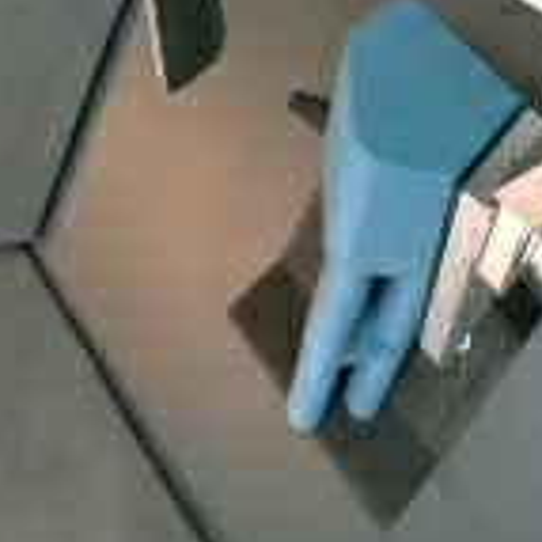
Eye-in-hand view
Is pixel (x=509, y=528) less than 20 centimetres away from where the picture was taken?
no
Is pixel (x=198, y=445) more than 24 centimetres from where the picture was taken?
yes
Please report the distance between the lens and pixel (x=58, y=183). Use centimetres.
44.4 centimetres from the camera.
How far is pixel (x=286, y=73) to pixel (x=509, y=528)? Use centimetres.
Looks like 21.7 centimetres.
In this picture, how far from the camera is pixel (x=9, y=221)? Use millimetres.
The depth is 446 millimetres.
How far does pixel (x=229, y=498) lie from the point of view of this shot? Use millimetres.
Close to 380 millimetres.
